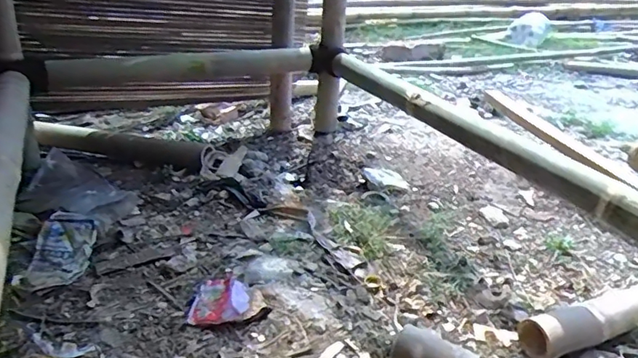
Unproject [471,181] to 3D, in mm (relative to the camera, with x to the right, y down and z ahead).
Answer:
(406, 8, 1369)

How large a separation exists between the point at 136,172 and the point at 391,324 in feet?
2.875

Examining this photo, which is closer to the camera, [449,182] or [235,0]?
[449,182]

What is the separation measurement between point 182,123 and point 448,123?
3.619 ft

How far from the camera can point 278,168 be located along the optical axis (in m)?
1.460

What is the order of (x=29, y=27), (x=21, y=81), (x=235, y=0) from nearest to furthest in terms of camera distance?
(x=21, y=81) < (x=29, y=27) < (x=235, y=0)

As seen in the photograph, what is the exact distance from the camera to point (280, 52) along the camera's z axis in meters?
1.547

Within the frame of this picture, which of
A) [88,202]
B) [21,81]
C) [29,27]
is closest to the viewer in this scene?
[21,81]

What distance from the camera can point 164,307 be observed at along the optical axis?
0.881 metres

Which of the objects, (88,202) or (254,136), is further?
(254,136)

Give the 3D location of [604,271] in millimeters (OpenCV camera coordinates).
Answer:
(552, 180, 999)

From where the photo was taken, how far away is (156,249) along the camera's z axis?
1.052 metres

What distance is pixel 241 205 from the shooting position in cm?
127.5

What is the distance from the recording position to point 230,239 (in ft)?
3.614

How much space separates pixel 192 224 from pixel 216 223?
0.054m

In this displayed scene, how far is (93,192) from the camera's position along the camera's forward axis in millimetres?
1260

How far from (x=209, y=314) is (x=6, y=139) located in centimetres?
42.0

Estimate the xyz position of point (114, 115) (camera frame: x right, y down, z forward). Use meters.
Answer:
(-0.758, -0.235, 1.899)

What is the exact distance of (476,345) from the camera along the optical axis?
0.819m

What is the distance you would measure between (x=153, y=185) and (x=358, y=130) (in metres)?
0.665

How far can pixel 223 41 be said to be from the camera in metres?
1.615

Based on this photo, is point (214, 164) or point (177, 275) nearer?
point (177, 275)

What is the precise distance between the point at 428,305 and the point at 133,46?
1100 millimetres
